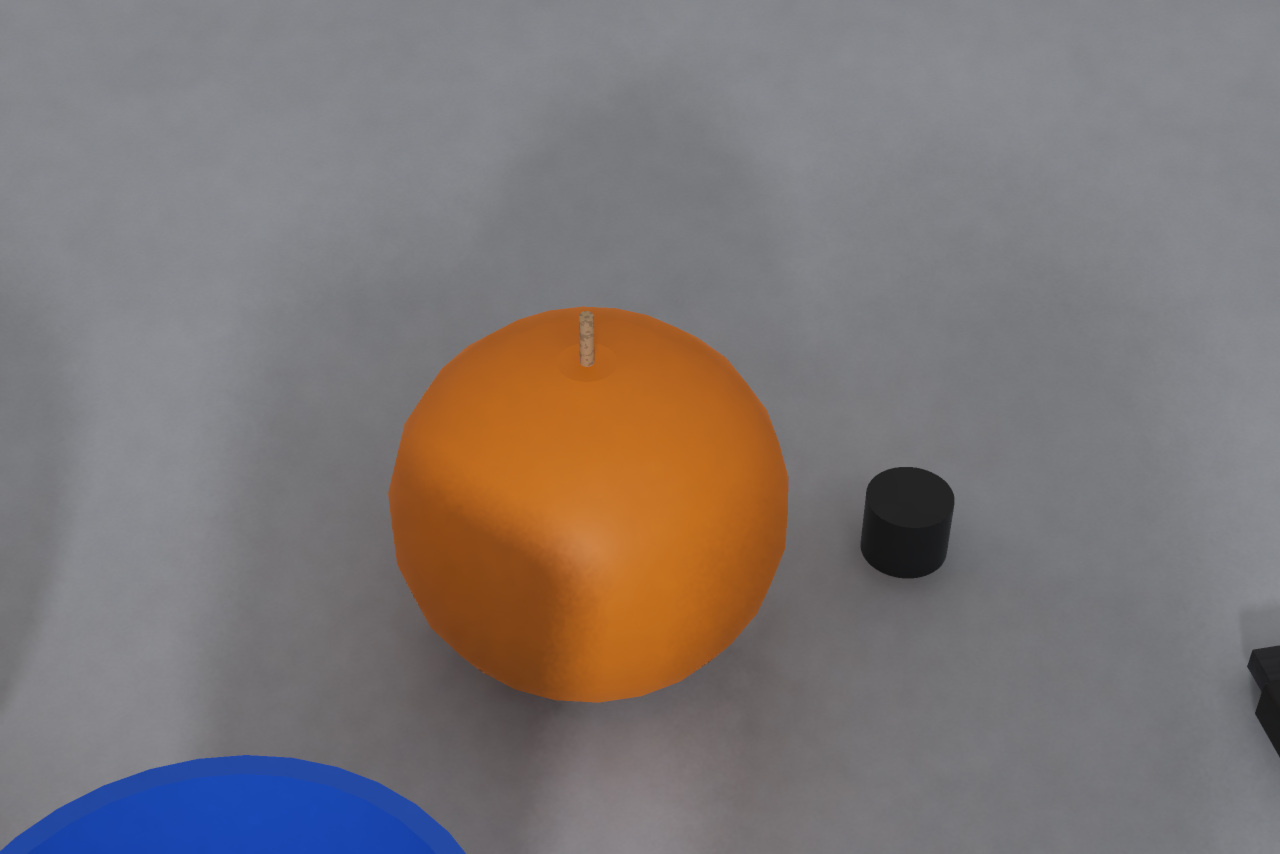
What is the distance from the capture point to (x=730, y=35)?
0.548 meters

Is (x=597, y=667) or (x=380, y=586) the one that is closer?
(x=597, y=667)

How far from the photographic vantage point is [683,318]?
1.490 feet

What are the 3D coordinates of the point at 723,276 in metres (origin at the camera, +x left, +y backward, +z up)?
(-0.020, -0.466, 0.036)

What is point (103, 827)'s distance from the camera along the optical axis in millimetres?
244

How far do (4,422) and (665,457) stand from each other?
172 millimetres

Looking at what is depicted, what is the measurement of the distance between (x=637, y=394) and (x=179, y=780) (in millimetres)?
116

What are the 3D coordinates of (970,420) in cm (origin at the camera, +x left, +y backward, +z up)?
(-7.2, -42.8, 0.1)

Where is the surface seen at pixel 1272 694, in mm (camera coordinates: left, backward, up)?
(-115, -359, -49)

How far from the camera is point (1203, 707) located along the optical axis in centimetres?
36.8

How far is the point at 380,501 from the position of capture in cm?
40.8

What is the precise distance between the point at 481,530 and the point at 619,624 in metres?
0.028

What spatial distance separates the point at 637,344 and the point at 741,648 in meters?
0.070

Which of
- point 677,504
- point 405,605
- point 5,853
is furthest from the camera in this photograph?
point 405,605

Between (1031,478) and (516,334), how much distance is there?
0.416ft

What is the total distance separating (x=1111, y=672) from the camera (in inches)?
14.74

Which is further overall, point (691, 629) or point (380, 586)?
point (380, 586)

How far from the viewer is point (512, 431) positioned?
0.330 metres

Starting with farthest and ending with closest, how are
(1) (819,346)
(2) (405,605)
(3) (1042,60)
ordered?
1. (3) (1042,60)
2. (1) (819,346)
3. (2) (405,605)

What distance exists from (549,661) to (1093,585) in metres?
0.120

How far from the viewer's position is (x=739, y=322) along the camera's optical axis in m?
0.453

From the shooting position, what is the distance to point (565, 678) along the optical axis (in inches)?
13.38
